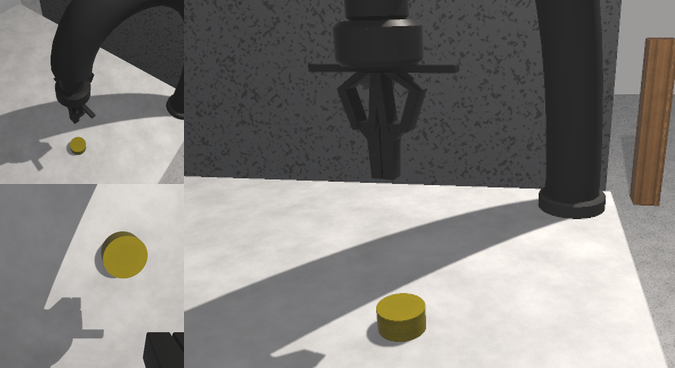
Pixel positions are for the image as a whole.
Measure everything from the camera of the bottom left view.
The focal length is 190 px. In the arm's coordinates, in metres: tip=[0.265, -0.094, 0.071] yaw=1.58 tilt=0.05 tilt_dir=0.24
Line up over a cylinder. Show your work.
Cylinder: pixel (123, 254)
Going straight down, the gripper lands at: (118, 255)
Gap right in the image ≈ 0.005 m
Gap up in the image ≈ 0.001 m
Image right, in the arm's axes = (cos(yaw), sin(yaw)) = (cos(1.58), sin(1.58)) = (-0.009, 1.000)
Image up, in the arm's axes = (-sin(yaw), cos(yaw)) = (-1.000, -0.009)
Move = gap right × image right + gap up × image up = 0.005 × (-0.009, 1.000) + 0.001 × (-1.000, -0.009) = (-0.001, 0.005) m
Goal = tip + move = (0.265, -0.094) + (-0.001, 0.005) = (0.264, -0.089) m
Distance to move = √((-0.001)² + 0.005²) = 0.005 m
Already lined up (within 0.02 m)? 0.005 < 0.02, so yes
